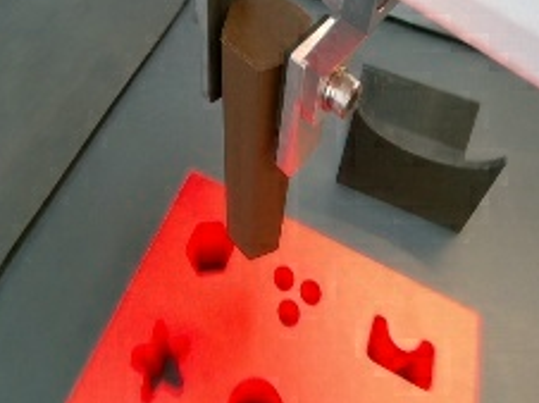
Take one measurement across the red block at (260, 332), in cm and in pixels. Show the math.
Physical size ≈ 25.2 cm
Edge pixels: (106, 332), (478, 332)
Size in pixels = 478 − 106 = 372 px
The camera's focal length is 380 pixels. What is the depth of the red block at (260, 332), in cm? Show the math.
Depth = focal length × physical size / size in pixels = 380 × 25.2 / 372 = 25.7 cm
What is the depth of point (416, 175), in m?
0.329
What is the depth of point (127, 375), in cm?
23.7
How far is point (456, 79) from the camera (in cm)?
44.9
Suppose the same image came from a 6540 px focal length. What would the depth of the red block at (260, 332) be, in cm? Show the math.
Depth = focal length × physical size / size in pixels = 6540 × 25.2 / 372 = 443.0 cm
